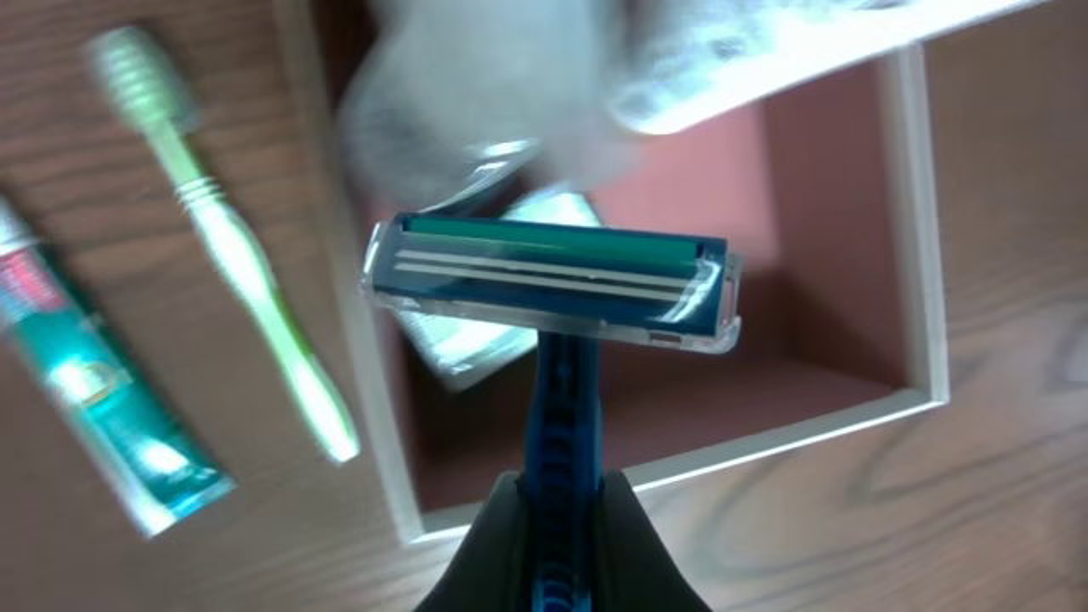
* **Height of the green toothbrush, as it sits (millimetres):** 18
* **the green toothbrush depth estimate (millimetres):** 206
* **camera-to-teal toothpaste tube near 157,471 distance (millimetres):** 227
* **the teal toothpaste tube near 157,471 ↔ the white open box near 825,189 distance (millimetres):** 305
